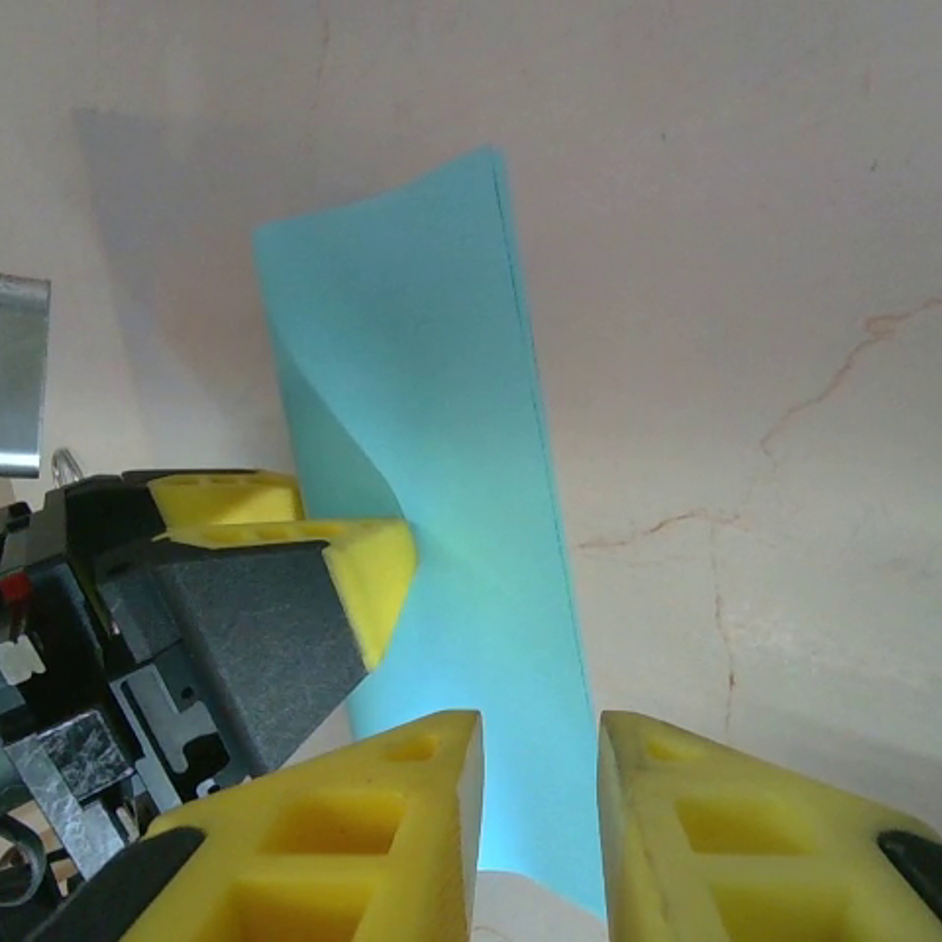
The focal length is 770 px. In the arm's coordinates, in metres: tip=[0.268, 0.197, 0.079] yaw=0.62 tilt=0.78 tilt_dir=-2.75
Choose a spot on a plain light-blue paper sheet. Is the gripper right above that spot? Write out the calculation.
Plain light-blue paper sheet: pixel (391, 293)
Spot straight below the gripper: (800, 575)
Offset right in the picture ~ -0.121 m
Offset up in the picture ~ 0.044 m
Picture right, in the arm's axes = (cos(yaw), sin(yaw)) = (cos(0.62), sin(0.62)) = (0.814, 0.581)
Picture up, in the arm's axes = (-sin(yaw), cos(yaw)) = (-0.581, 0.814)
Move = offset right * picture right + offset up * picture up = -0.121 * (0.814, 0.581) + 0.044 * (-0.581, 0.814) = (-0.124, -0.034) m
Target = tip + move = (0.268, 0.197) + (-0.124, -0.034) = (0.144, 0.163) m
Distance to move = sqrt((-0.124)**2 + (-0.034)**2) = 0.129 m
Lined up (within 0.02 m)? 0.129 >= 0.02, so no
